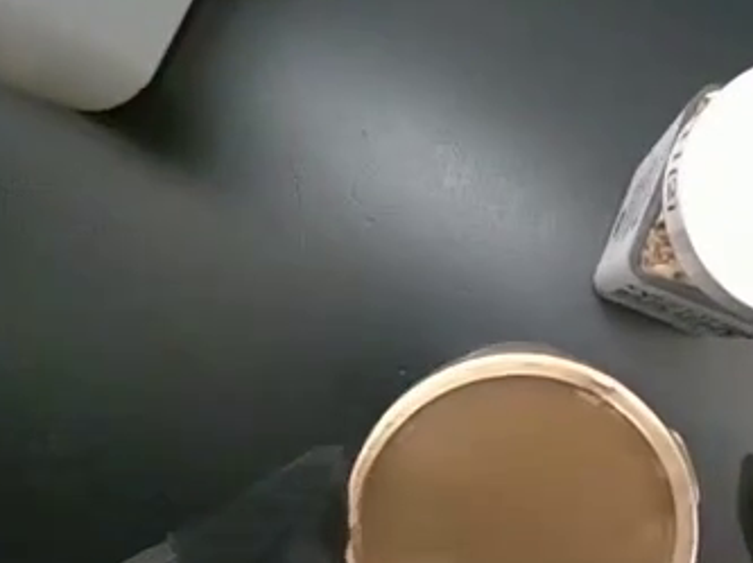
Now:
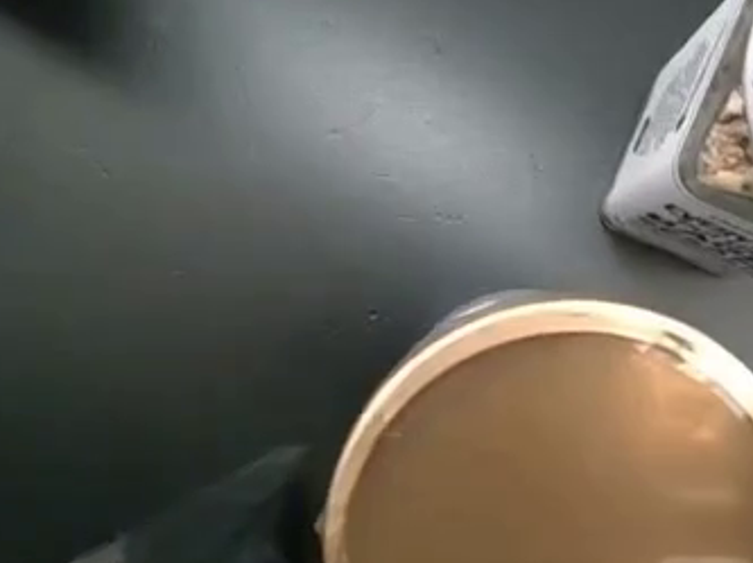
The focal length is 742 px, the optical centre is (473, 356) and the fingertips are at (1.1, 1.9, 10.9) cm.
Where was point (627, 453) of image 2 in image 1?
[561, 468]
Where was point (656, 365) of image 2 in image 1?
[584, 403]
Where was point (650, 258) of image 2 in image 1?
[633, 320]
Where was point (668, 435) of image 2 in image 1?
[589, 455]
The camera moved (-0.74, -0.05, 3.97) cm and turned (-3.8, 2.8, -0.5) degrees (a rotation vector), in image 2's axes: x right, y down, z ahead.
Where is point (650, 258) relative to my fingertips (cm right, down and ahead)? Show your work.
Match in image 1: (633, 320)
Lens distortion: small
Corrected for the turn = (633, 320) rotated by (3.8, -2.8, 0.5) degrees = (597, 272)
Parallax in x = 597 - 650 = -53 px
Pixels from centre = 597 - 473 = 124 px
Depth = (focal length * move right - pixels from centre * move ahead) / parallax = (742 * (-0.74) - 124 * 3.97) / (-53) = (-549.08 - 492.28) / (-53) = -1041.36 / (-53) = 19.6 cm
Right of the camera = (x - centre x) * depth / focal length = (650 - 473) * 19.6 / 742 = 4.7 cm
Down from the camera = (y - centre y) * depth / focal length = (258 - 356) * 19.6 / 742 = -2.6 cm
Offset = (right, down, depth) - fingertips = (4.7, -2.6, 19.6) - (1.1, 1.9, 10.9) = (3.6, -4.5, 8.7) cm
Is that point where the fingertips would close? no
